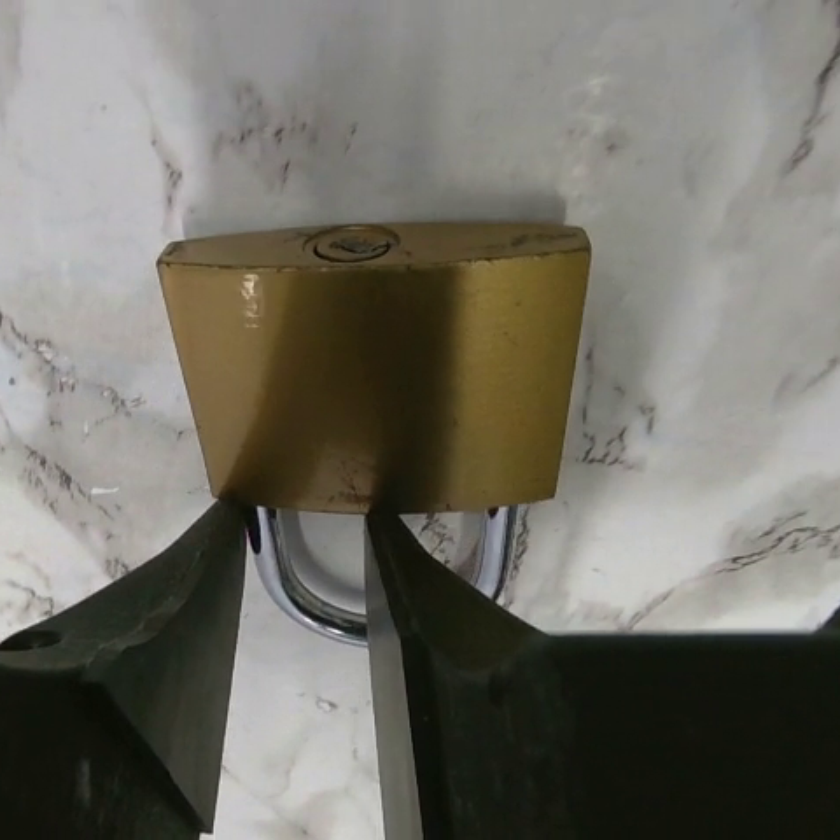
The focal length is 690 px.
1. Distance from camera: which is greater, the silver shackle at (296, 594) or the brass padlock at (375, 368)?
silver shackle
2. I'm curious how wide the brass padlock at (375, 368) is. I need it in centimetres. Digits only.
6.7
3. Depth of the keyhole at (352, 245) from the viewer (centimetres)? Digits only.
10.7
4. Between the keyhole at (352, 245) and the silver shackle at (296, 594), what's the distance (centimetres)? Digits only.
8.8
